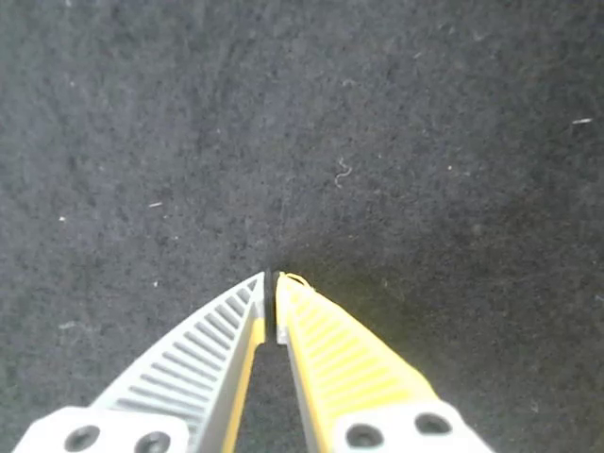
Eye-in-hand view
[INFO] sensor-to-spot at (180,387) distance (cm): 8.4
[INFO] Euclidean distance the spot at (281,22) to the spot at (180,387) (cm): 8.6
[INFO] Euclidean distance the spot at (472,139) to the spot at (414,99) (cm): 1.9
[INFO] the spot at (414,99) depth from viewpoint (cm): 11.0
